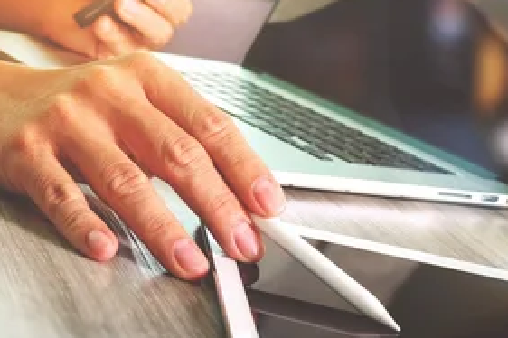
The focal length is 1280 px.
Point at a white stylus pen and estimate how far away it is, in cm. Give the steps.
Position in the image: (326, 270)
Opposite edges: (252, 215), (400, 329)
Size in the image = √((400 - 252)² + (329 - 215)²) = 187 px
Real size ≈ 8.0 cm
Distance = focal length · real size / size in the image = 1280 · 8.0 / 187 = 54.8 cm
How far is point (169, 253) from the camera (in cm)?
55.3
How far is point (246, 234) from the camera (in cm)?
56.4
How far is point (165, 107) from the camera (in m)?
0.62
